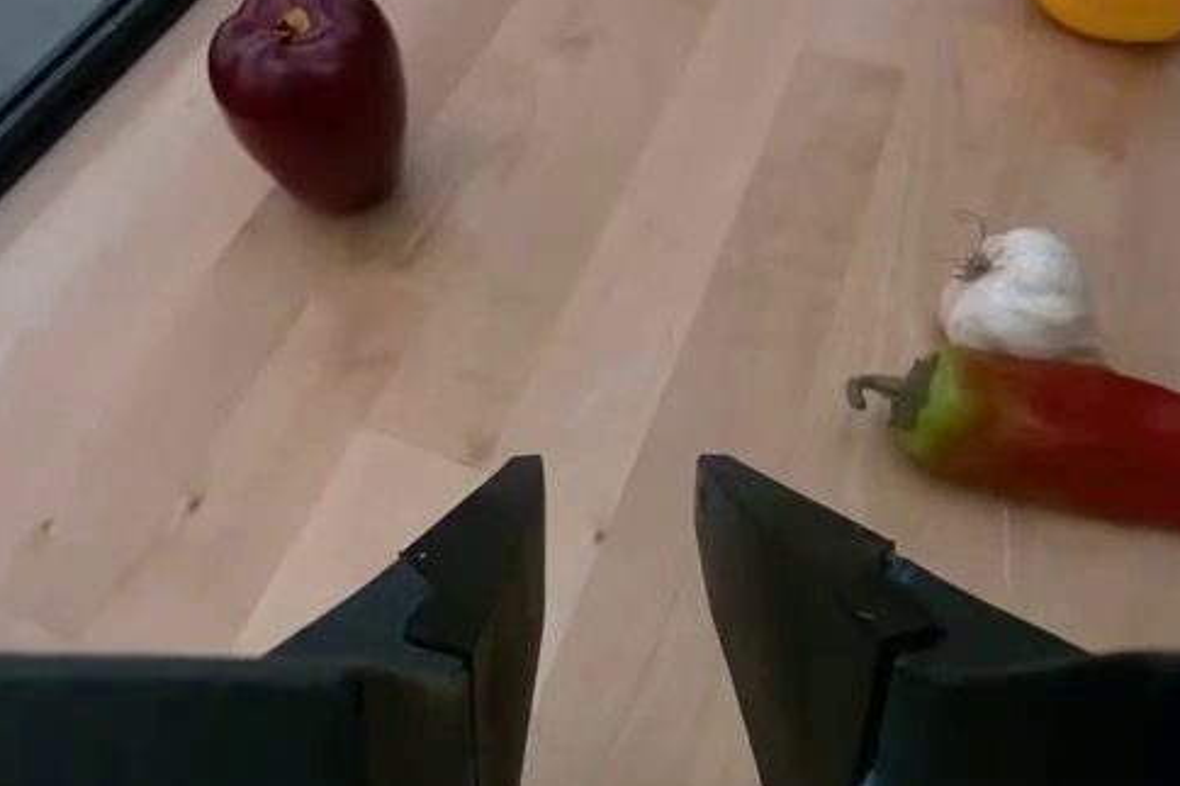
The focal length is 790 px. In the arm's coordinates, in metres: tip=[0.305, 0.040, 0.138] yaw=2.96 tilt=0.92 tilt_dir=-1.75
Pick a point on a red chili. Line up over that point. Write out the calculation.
Red chili: at (1052, 431)
Where the gripper would land: (589, 702)
Offset right in the picture: about 0.139 m
Offset up in the picture: about 0.066 m
Picture right, in the arm's axes = (cos(yaw), sin(yaw)) = (cos(2.96), sin(2.96)) = (-0.984, 0.181)
Picture up, in the arm's axes = (-sin(yaw), cos(yaw)) = (-0.181, -0.984)
Move = offset right * picture right + offset up * picture up = 0.139 * (-0.984, 0.181) + 0.066 * (-0.181, -0.984) = (-0.149, -0.040) m
New position = tip + move = (0.305, 0.040) + (-0.149, -0.040) = (0.156, 0.000) m
Distance to move = sqrt((-0.149)^2 + (-0.040)^2) = 0.154 m
Lined up before the move (within 0.02 m)? 0.154 >= 0.02, so no
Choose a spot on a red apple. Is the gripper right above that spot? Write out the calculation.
Red apple: at (305, 52)
Where the gripper would land: (589, 702)
Offset right in the picture: about -0.091 m
Offset up in the picture: about 0.193 m
Picture right, in the arm's axes = (cos(yaw), sin(yaw)) = (cos(2.96), sin(2.96)) = (-0.984, 0.181)
Picture up, in the arm's axes = (-sin(yaw), cos(yaw)) = (-0.181, -0.984)
Move = offset right * picture right + offset up * picture up = -0.091 * (-0.984, 0.181) + 0.193 * (-0.181, -0.984) = (0.055, -0.206) m
New position = tip + move = (0.305, 0.040) + (0.055, -0.206) = (0.360, -0.166) m
Distance to move = sqrt(0.055^2 + (-0.206)^2) = 0.213 m
Lined up (within 0.02 m)? 0.213 >= 0.02, so no
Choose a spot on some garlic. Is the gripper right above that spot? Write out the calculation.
Garlic: at (1018, 295)
Where the gripper would land: (589, 702)
Offset right in the picture: about 0.138 m
Offset up in the picture: about 0.110 m
Picture right, in the arm's axes = (cos(yaw), sin(yaw)) = (cos(2.96), sin(2.96)) = (-0.984, 0.181)
Picture up, in the arm's axes = (-sin(yaw), cos(yaw)) = (-0.181, -0.984)
Move = offset right * picture right + offset up * picture up = 0.138 * (-0.984, 0.181) + 0.110 * (-0.181, -0.984) = (-0.156, -0.083) m
New position = tip + move = (0.305, 0.040) + (-0.156, -0.083) = (0.149, -0.043) m
Distance to move = sqrt((-0.156)^2 + (-0.083)^2) = 0.177 m
Lined up (within 0.02 m)? 0.177 >= 0.02, so no
